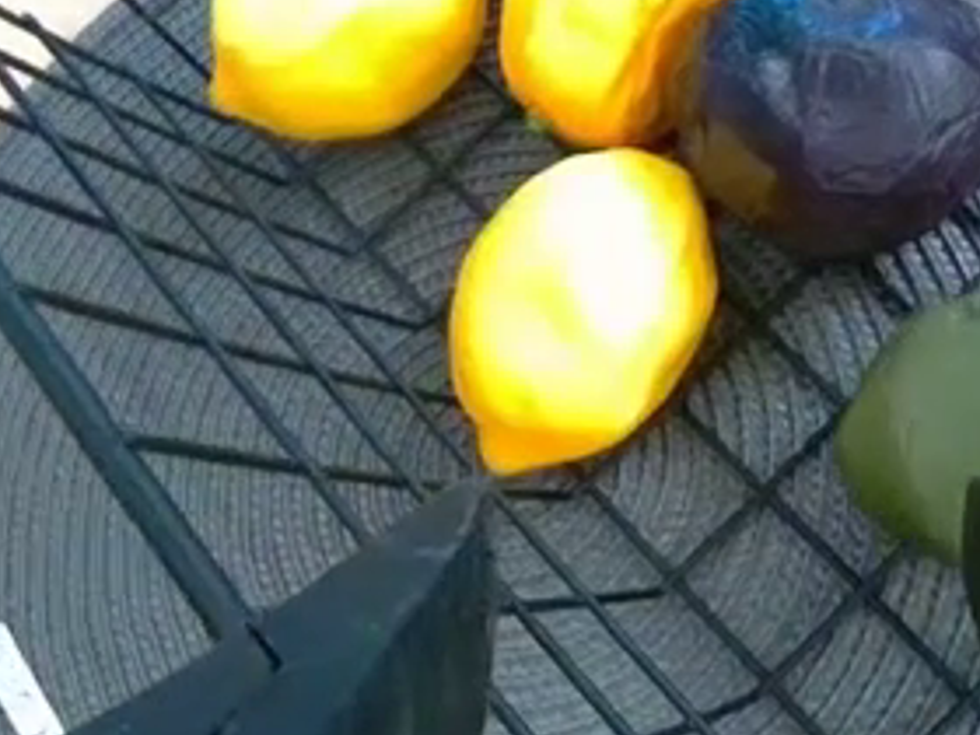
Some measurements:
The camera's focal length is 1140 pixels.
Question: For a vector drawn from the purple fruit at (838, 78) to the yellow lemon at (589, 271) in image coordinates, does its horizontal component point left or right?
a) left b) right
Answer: a

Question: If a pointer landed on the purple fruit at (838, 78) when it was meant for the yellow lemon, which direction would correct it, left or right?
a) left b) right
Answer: a

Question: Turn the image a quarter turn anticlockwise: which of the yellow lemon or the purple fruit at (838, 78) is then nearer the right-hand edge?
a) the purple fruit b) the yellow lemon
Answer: b

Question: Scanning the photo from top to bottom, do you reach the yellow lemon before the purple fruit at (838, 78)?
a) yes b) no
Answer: b

